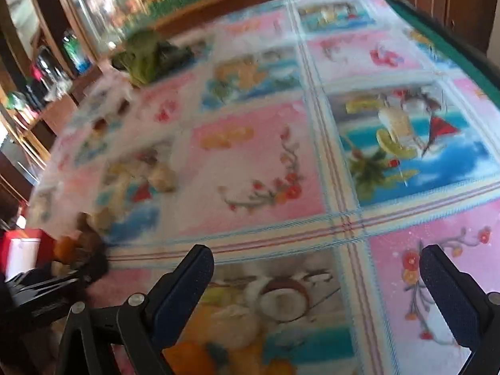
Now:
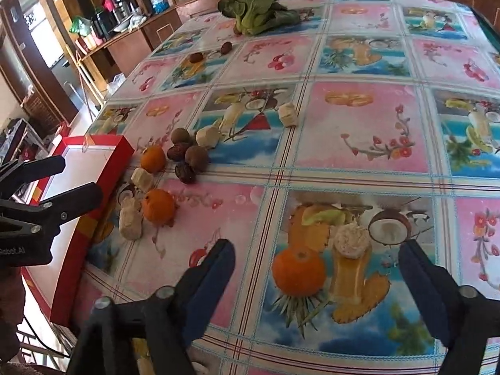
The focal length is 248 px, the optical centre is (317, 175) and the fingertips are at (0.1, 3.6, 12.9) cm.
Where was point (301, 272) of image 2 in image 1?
[191, 365]
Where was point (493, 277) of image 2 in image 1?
[441, 332]
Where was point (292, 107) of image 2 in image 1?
[163, 169]
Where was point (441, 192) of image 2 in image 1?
[346, 236]
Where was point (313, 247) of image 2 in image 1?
[199, 335]
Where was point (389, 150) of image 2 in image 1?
[273, 194]
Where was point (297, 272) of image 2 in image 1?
[188, 365]
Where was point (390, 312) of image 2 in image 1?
out of view
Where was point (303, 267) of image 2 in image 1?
[193, 359]
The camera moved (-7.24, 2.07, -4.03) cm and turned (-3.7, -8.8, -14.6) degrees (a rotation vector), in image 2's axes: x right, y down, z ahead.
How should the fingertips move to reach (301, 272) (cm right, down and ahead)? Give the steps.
Match in image 1: (191, 365)
Lens distortion: too large to triangulate
Depth: about 14.0 cm
Right of the camera: about -1.0 cm
Down from the camera: about 5.9 cm
From the fingertips = (right, down, depth) - fingertips = (-1.0, 5.9, 14.0) - (0.1, 3.6, 12.9) = (-1.1, 2.3, 1.1) cm
Would closing now pinch that exact spot? no
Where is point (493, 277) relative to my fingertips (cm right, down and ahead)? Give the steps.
Match in image 1: (441, 332)
Lens distortion: too large to triangulate
Depth: about 14.1 cm
Right of the camera: about 13.5 cm
Down from the camera: about 7.8 cm
From the fingertips = (right, down, depth) - fingertips = (13.5, 7.8, 14.1) - (0.1, 3.6, 12.9) = (13.4, 4.2, 1.2) cm
Would closing now pinch that exact spot? no
